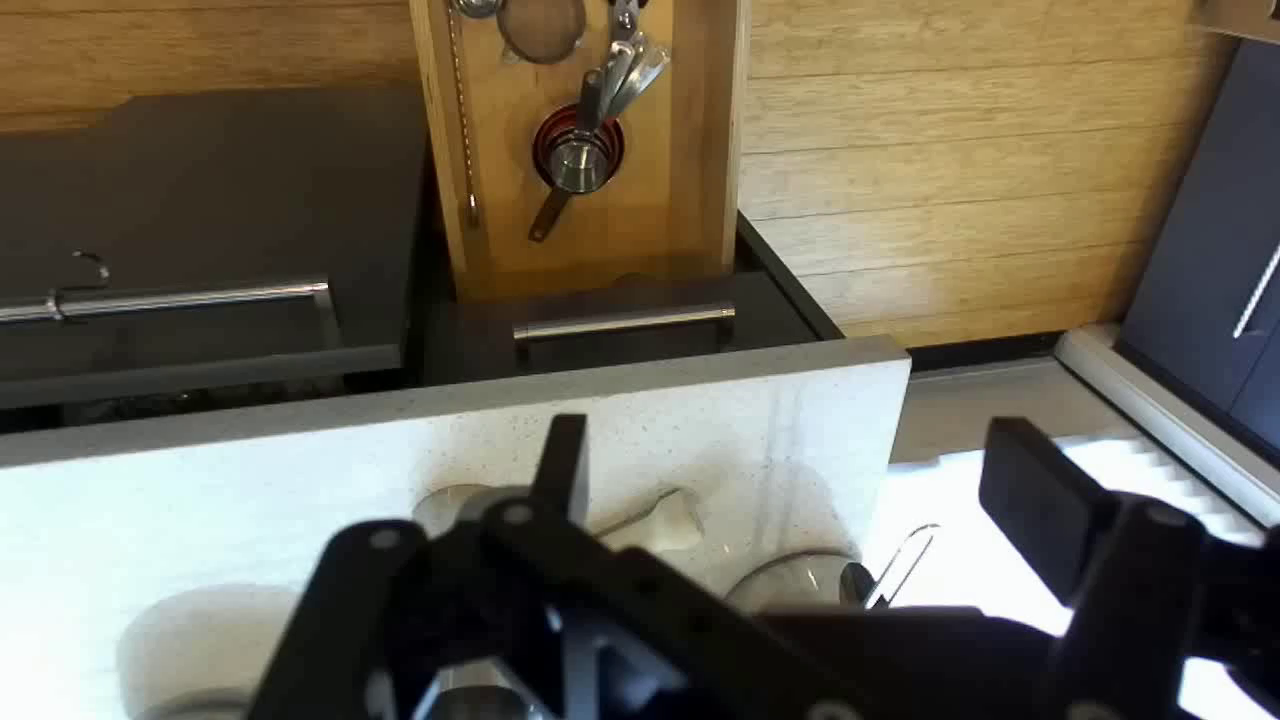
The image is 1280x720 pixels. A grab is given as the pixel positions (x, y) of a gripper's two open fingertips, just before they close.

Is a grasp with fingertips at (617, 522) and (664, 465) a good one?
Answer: No

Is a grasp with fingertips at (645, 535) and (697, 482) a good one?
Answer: Yes

